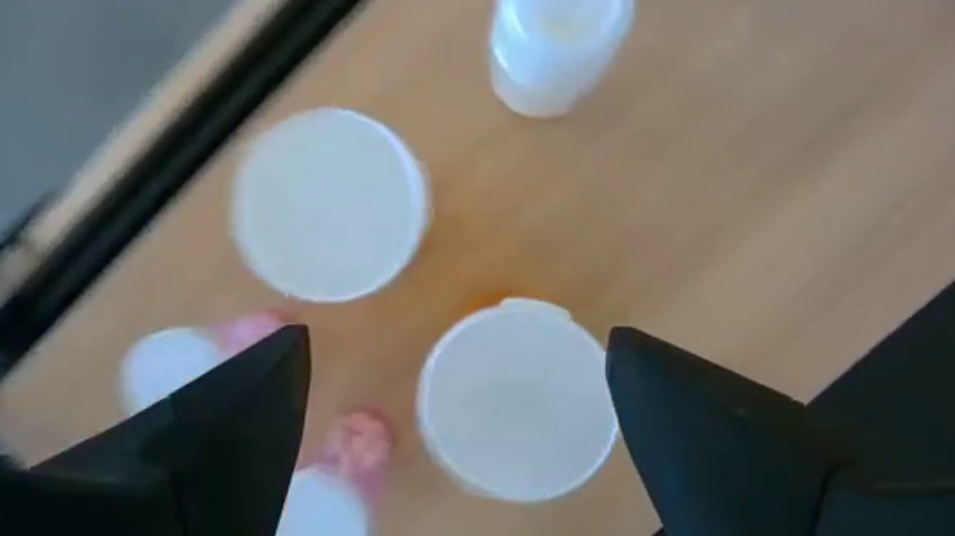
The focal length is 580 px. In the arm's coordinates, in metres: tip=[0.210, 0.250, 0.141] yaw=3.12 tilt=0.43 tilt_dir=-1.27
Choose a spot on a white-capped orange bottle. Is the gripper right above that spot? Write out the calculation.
White-capped orange bottle: at (520, 404)
Where the gripper would land: (467, 339)
Offset right in the picture ≈ 0.011 m
Offset up in the picture ≈ -0.015 m
Picture right, in the arm's axes = (cos(yaw), sin(yaw)) = (cos(3.12), sin(3.12)) = (-1.000, 0.022)
Picture up, in the arm's axes = (-sin(yaw), cos(yaw)) = (-0.022, -1.000)
Move = offset right × picture right + offset up × picture up = 0.011 × (-1.000, 0.022) + (-0.015) × (-0.022, -1.000) = (-0.011, 0.015) m
Target = tip + move = (0.210, 0.250) + (-0.011, 0.015) = (0.199, 0.265) m
Length of the move = √((-0.011)² + 0.015²) = 0.019 m
Lined up (within 0.02 m)? 0.019 < 0.02, so yes
